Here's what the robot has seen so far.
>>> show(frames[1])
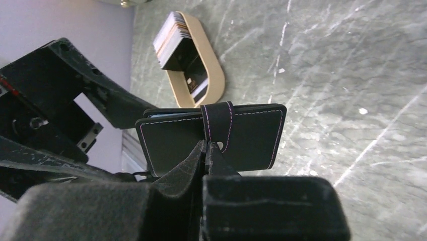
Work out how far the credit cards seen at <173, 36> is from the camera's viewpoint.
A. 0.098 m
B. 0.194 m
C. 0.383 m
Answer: C
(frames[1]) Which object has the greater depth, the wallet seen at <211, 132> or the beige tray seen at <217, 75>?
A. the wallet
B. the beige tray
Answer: B
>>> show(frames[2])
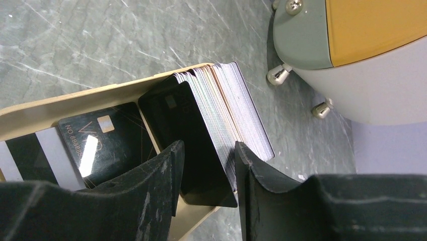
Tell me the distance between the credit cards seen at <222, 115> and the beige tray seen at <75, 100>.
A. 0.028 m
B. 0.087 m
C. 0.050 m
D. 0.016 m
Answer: B
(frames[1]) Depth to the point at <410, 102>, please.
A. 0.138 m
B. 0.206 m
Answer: B
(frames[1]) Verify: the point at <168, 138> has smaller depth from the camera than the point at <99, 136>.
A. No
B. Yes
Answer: B
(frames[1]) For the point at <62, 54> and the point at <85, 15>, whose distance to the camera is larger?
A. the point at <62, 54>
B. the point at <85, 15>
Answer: B
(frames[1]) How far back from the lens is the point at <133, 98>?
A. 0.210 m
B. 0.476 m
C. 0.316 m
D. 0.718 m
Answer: A
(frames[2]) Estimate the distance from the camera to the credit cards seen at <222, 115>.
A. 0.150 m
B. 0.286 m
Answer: A
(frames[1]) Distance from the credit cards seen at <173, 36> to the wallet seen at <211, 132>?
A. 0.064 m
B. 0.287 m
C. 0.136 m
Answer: B
